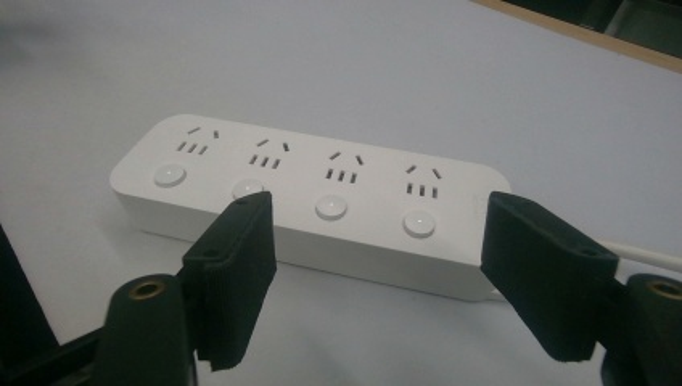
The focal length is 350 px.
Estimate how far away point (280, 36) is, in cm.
36.0
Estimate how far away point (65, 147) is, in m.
0.234
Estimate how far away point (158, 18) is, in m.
0.376
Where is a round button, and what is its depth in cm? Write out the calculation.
Position in the image: (417, 221)
Edge pixels: (404, 224), (435, 224)
Span in pixels = 435 - 404 = 31 px
Actual span ≈ 1.4 cm
Depth = focal length * actual span / span in pixels = 350 * 1.4 / 31 = 15.8 cm
